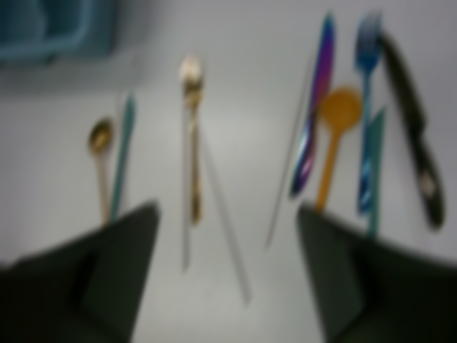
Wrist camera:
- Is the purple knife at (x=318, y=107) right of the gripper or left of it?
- right
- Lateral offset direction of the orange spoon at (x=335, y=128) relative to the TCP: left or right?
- right
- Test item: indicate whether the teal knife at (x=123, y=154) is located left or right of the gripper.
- left
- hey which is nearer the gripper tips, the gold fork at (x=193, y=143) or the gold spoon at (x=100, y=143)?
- the gold fork
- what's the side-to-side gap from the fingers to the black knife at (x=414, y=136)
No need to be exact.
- 0.19 m to the right
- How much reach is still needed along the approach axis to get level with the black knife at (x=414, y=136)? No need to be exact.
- 0.13 m
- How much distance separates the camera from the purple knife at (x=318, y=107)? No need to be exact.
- 0.32 m
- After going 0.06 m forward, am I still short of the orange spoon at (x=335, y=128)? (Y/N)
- Y
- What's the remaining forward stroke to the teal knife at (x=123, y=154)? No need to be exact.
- 0.19 m
